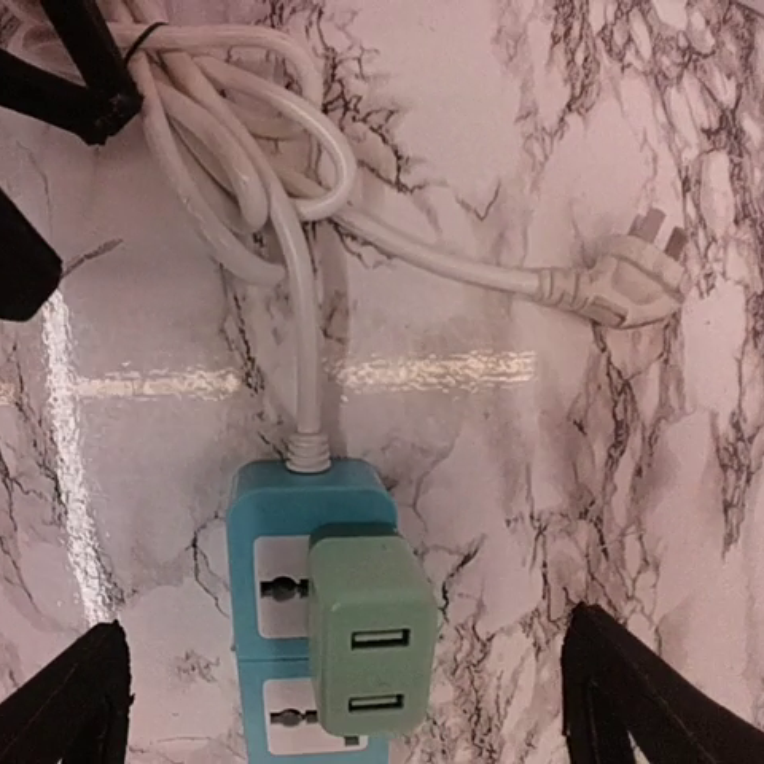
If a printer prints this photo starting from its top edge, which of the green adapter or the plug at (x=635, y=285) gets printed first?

The plug

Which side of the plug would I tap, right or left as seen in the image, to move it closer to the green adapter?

Right

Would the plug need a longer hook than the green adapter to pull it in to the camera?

Yes

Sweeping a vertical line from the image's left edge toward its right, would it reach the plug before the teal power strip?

No

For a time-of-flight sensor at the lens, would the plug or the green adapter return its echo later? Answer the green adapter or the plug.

The plug

